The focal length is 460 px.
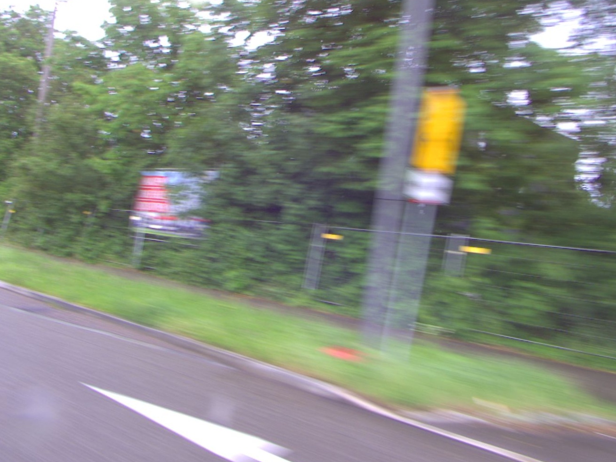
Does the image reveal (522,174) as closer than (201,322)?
No

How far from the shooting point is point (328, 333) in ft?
21.4

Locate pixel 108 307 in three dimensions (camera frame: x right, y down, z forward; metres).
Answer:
(-3.40, 1.26, 7.87)

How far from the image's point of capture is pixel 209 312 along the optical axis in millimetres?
7417

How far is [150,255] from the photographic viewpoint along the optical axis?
15577 mm

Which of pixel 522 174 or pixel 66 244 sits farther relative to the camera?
pixel 66 244

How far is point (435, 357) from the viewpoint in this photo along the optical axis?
626 centimetres

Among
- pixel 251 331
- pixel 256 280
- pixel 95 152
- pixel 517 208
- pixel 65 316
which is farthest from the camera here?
pixel 95 152

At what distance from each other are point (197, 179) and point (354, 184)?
6.94 metres

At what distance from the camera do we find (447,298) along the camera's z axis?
30.6 ft

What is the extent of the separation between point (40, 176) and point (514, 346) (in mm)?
16991

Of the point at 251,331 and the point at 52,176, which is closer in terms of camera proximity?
the point at 251,331

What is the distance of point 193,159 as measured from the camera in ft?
50.2

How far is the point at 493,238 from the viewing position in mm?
9792

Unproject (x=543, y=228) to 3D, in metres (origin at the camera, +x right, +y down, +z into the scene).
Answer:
(5.51, -0.04, 10.89)

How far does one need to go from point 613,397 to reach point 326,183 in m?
8.43

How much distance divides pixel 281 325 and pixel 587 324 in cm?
703

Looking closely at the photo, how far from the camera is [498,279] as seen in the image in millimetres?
10534

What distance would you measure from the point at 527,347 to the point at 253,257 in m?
7.10

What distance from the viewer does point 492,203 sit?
463 inches

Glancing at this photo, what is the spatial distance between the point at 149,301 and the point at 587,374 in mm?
7325

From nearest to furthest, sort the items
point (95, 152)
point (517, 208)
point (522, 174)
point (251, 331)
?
point (251, 331)
point (522, 174)
point (517, 208)
point (95, 152)

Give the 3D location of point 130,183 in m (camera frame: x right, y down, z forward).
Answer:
(-6.41, -1.64, 16.93)
